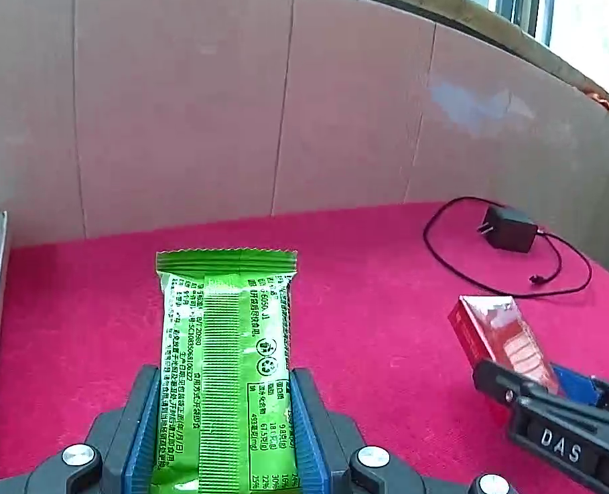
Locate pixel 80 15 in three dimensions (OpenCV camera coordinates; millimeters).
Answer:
(-169, -195, 262)

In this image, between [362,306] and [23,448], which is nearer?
[23,448]

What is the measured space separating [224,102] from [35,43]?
0.18m

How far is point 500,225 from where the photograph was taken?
46.9cm

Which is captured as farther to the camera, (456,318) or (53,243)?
(53,243)

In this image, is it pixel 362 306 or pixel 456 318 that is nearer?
pixel 456 318

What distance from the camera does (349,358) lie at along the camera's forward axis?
280 mm

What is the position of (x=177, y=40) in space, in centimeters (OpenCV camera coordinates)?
(-10.1, -18.2, 31.5)

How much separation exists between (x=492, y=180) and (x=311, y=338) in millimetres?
495

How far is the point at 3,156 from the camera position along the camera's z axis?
279 millimetres

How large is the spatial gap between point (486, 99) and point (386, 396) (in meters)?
0.47

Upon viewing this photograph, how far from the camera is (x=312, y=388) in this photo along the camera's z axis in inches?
4.23

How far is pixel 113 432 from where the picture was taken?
7.8 cm

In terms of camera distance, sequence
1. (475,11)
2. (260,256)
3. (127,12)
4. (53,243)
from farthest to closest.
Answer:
(475,11) > (53,243) > (127,12) > (260,256)

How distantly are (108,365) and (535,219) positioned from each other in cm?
83.8

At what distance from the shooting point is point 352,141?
1.508ft

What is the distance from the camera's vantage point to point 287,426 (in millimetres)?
103

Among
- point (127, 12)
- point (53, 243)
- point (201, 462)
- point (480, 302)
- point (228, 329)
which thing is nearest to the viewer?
point (201, 462)

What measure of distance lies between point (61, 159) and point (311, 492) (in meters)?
0.34

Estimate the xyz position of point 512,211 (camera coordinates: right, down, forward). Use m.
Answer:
(0.280, -0.052, 0.502)

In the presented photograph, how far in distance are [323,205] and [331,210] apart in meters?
0.01

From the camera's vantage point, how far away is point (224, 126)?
0.38m

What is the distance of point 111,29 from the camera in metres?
0.28
